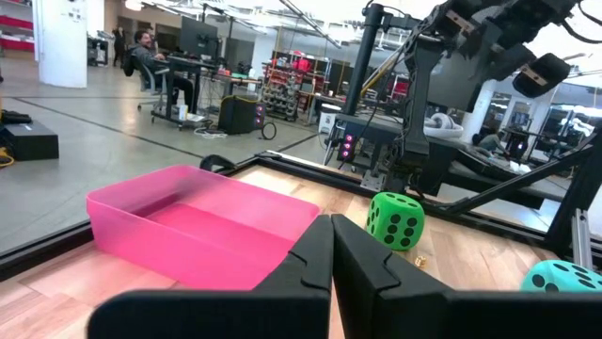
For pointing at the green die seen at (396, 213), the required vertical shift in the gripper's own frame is down.
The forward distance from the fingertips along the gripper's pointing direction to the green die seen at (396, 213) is 349 millimeters.
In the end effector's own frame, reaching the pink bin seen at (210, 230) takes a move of 153 millimeters to the left, 184 millimeters down and 306 millimeters forward.
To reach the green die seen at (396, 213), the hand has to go right.
